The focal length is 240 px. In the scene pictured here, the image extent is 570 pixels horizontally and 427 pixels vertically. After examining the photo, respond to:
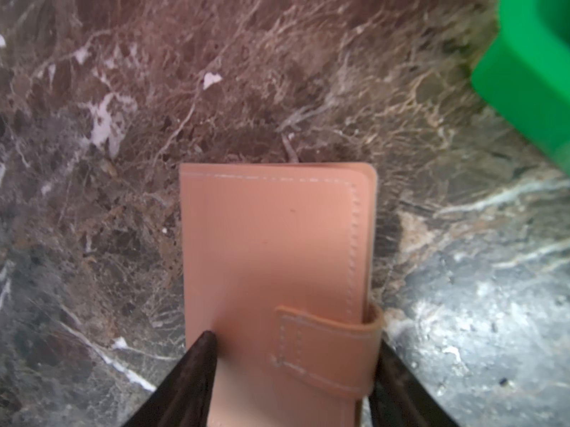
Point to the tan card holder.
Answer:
(273, 241)

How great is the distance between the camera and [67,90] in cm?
12.5

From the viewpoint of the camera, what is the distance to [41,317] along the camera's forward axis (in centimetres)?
15.4

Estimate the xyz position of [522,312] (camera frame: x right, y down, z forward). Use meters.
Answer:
(0.082, 0.032, 0.083)

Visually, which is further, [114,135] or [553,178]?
[114,135]

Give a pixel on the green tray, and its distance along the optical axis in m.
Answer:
(552, 96), 0.048 m

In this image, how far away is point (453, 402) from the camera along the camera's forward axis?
0.093 metres

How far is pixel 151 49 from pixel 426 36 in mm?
114

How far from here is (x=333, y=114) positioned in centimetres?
9.1

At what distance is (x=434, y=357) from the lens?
93mm

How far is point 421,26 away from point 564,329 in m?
0.107

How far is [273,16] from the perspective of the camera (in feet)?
0.301

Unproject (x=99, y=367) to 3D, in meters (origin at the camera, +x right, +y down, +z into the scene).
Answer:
(-0.110, 0.086, 0.146)

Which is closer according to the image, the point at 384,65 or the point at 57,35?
the point at 384,65

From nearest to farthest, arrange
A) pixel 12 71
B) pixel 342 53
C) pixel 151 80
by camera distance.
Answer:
pixel 342 53 → pixel 151 80 → pixel 12 71

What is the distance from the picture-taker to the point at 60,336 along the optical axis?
15.2 cm

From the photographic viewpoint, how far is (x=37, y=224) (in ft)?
0.473

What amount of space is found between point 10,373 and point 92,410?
7.6 cm

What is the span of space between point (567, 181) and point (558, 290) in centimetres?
3.4
